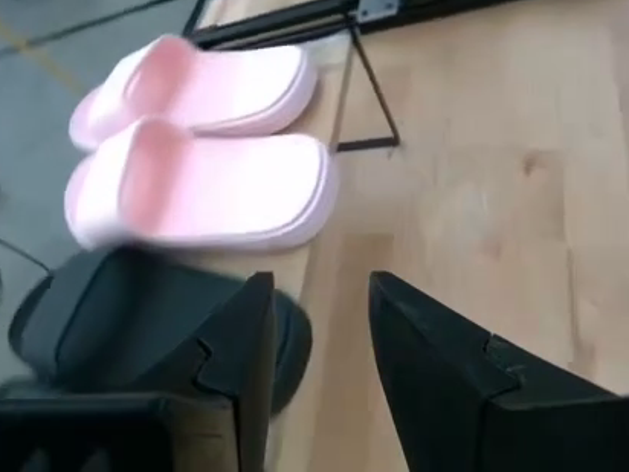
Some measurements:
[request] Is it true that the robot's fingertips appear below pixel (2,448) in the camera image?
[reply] Nope
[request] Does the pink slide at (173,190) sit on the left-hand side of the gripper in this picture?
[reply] Yep
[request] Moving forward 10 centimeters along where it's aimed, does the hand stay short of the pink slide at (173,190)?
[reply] Yep
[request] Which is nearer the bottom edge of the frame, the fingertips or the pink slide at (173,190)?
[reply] The fingertips
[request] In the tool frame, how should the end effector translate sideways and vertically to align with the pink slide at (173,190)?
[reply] Left by 8.5 centimeters, down by 6.0 centimeters
